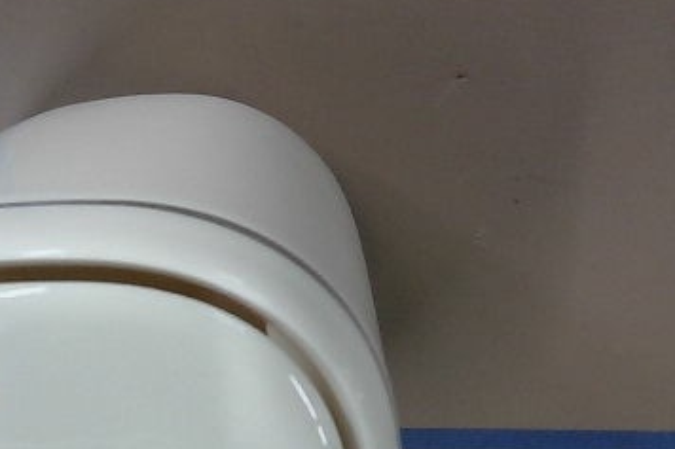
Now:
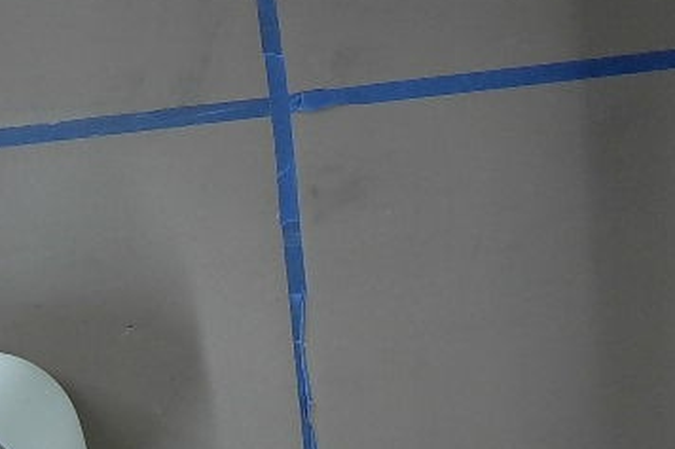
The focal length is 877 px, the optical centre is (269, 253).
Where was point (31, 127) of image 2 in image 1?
out of view
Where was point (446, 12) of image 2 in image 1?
out of view
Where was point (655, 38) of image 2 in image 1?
out of view
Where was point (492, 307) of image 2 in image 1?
out of view
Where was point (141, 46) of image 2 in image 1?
out of view
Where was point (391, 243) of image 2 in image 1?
out of view
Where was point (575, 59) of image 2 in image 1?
out of view
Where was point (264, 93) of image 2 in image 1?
out of view
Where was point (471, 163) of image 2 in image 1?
out of view
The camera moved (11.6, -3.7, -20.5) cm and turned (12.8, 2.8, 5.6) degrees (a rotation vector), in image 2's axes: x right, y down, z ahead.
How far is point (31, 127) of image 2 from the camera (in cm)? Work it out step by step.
Match in image 1: out of view, so can't triangulate
Estimated depth: about 45.3 cm
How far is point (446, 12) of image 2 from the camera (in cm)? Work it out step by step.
Match in image 1: out of view, so can't triangulate
Estimated depth: about 44.7 cm
